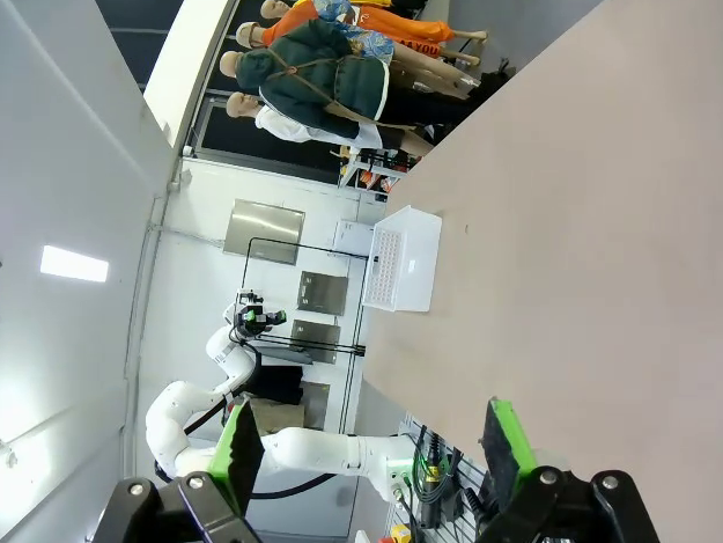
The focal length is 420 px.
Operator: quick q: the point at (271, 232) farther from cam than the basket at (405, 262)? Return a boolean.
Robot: true
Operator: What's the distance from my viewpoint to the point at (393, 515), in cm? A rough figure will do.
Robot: The point at (393, 515) sits about 112 cm away.
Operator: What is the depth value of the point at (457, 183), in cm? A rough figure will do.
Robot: The camera is 78 cm from the point at (457, 183).
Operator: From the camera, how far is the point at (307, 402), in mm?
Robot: Its depth is about 4307 mm.
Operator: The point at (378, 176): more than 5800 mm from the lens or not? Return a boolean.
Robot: false
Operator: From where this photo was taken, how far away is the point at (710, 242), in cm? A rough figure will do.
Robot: It's roughly 25 cm from the lens.
